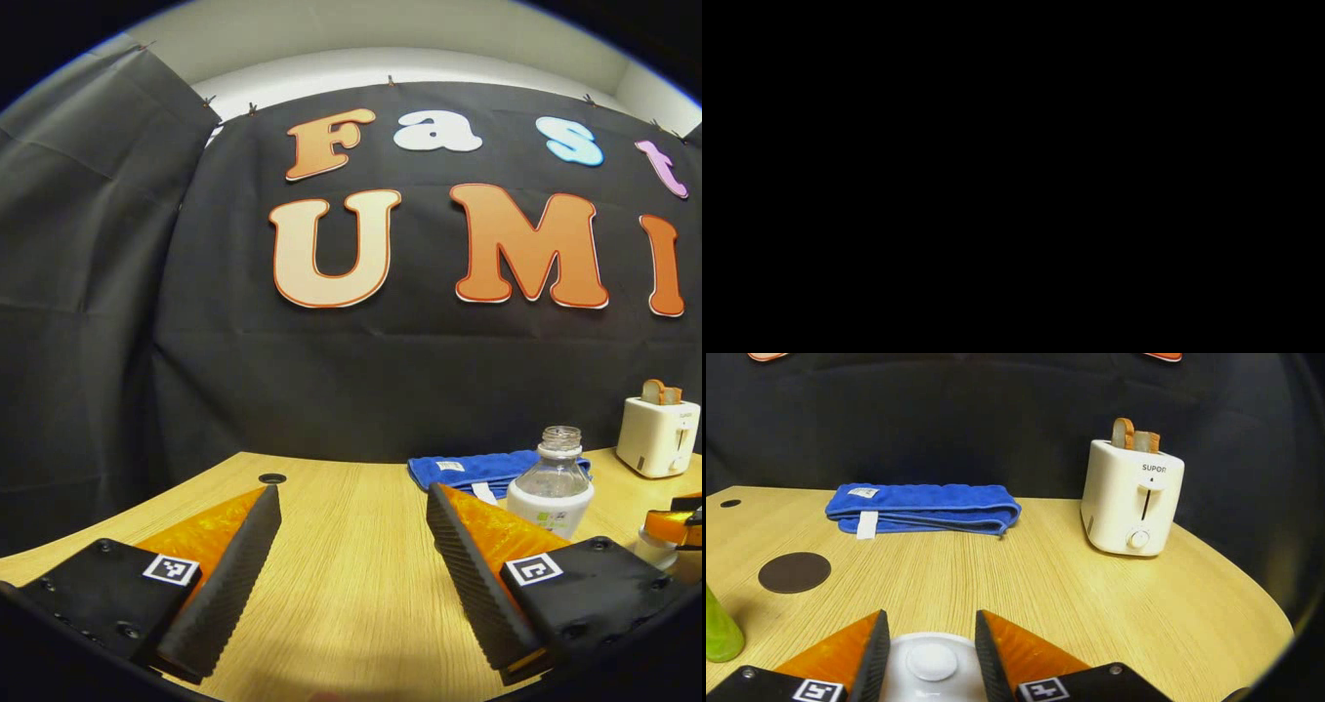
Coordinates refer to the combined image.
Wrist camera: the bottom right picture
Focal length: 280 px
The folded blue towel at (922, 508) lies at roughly 432 millimetres from the camera.
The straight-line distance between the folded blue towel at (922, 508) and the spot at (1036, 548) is 200 millimetres.
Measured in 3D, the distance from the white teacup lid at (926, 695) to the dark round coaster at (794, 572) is 267 millimetres.
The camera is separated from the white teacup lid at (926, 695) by 102 millimetres.
